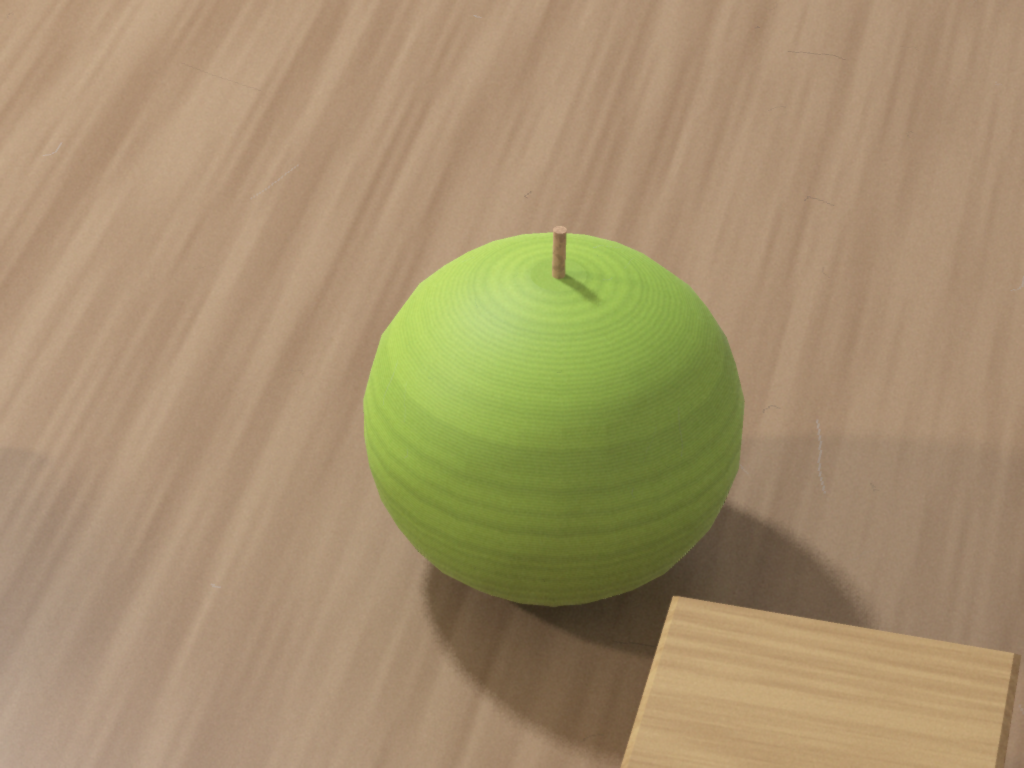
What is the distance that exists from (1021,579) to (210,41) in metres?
0.268

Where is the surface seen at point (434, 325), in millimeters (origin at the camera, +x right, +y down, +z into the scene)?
(-14, -11, 583)

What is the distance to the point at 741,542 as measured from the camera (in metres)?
0.629

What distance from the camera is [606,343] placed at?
574 millimetres

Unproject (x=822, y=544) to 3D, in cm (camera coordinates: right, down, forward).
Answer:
(6.2, 3.2, 62.9)

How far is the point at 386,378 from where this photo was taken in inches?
23.18

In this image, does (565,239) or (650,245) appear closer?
(565,239)

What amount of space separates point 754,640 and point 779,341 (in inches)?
5.85

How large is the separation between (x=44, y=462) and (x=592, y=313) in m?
0.134

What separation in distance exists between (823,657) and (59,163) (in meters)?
0.269

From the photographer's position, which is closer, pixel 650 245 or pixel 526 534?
pixel 526 534

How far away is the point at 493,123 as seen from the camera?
754mm

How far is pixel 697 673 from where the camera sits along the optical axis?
54.0 centimetres

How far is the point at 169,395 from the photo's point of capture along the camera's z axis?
2.182 ft

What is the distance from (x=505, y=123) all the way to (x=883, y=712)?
0.849 feet

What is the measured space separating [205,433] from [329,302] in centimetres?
5.3

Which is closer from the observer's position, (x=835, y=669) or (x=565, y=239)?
(x=835, y=669)

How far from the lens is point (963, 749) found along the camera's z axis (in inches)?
20.70

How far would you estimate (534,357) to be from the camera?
0.572 m

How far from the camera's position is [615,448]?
0.571 metres

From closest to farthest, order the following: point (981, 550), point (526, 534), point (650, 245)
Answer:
point (526, 534) < point (981, 550) < point (650, 245)

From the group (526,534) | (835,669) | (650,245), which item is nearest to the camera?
(835,669)

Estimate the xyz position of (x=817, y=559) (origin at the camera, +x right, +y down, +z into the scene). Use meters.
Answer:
(0.061, 0.035, 0.626)
